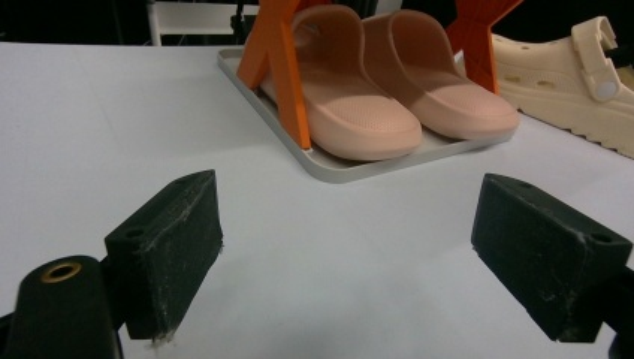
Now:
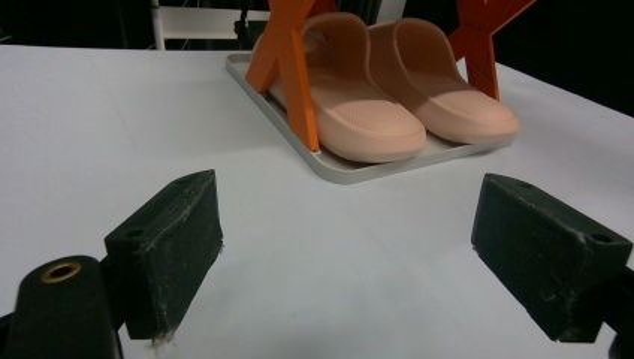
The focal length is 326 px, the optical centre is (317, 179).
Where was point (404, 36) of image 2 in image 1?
[400, 29]
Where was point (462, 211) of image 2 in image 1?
[459, 210]
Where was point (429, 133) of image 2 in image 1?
[425, 129]
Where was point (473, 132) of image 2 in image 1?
[470, 127]
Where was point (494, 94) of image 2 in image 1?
[493, 89]
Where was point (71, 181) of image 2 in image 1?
[52, 184]
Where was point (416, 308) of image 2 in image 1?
[410, 314]
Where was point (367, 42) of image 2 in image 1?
[361, 35]
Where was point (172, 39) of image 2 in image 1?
[169, 35]
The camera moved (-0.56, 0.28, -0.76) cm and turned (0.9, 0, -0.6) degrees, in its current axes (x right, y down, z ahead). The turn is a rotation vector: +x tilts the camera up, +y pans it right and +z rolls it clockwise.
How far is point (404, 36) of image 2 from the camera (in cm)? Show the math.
In image 1: (400, 29)
Lens distortion: small
Without the rotation = (400, 29) rotated by (-0.9, 0, 0.6) degrees = (401, 36)
Disparity in x = 401 - 404 = -3 px, too small to triangulate
Estimated depth ~ 33.3 cm
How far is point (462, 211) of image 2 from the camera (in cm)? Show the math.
In image 1: (459, 210)
Lens distortion: small
Without the rotation = (459, 210) rotated by (-0.9, 0, 0.6) degrees = (459, 217)
Disparity in y = 217 - 211 = 6 px, too small to triangulate
Estimated depth ~ 23.3 cm
